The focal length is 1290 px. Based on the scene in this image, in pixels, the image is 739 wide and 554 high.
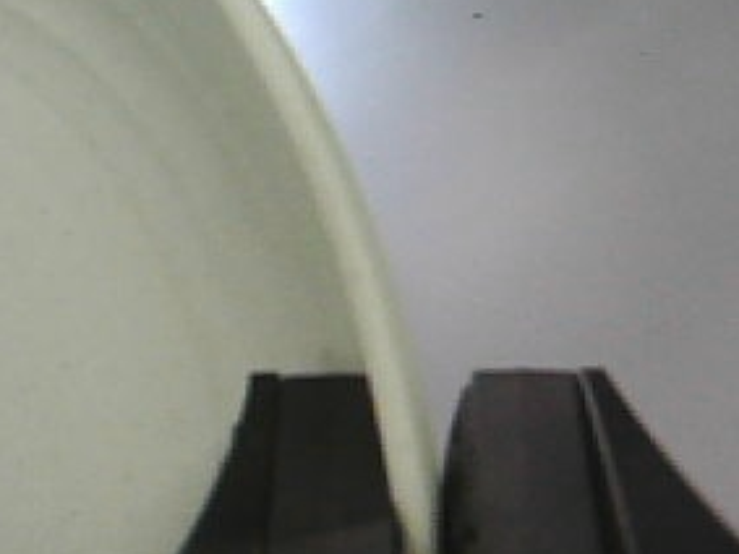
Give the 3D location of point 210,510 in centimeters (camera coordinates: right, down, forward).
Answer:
(-1.2, 1.7, 10.2)

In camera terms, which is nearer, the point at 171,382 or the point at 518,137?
the point at 171,382

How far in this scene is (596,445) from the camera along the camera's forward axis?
0.104 m

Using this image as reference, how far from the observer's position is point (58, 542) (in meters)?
0.173

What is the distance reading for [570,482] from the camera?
0.336ft

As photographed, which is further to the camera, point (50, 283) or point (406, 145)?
point (406, 145)

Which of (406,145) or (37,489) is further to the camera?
(406,145)

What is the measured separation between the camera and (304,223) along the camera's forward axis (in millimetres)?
133

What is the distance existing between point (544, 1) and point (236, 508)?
217.2 centimetres

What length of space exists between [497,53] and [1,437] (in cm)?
197.6

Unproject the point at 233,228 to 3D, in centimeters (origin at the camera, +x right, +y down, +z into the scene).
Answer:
(-1.5, -0.6, 14.7)

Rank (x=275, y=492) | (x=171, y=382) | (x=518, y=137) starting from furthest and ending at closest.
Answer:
(x=518, y=137) → (x=171, y=382) → (x=275, y=492)

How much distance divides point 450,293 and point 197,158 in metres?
1.529

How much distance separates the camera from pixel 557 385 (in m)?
0.115

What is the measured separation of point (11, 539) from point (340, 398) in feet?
0.249

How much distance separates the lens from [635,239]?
5.413ft

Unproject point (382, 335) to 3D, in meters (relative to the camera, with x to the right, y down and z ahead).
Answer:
(0.001, 0.005, 0.114)

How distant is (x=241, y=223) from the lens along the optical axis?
0.146m

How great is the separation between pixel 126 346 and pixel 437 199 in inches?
66.08

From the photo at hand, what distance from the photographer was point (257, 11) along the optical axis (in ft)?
0.414

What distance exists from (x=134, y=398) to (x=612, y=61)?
6.222ft

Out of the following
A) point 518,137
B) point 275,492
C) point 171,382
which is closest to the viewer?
point 275,492

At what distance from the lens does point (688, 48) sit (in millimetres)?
1964
